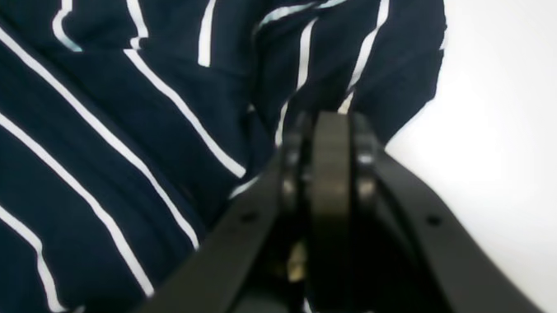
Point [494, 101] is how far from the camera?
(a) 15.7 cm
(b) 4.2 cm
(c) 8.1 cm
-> (a)
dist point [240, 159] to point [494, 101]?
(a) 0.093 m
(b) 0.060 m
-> (a)
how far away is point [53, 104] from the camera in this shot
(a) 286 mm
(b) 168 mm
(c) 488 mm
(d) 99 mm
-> (b)
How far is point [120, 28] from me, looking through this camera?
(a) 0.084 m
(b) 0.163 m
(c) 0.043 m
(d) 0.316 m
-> (b)
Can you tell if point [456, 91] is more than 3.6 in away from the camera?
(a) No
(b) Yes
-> (b)
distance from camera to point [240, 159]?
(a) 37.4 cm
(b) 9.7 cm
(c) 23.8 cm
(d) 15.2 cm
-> (d)
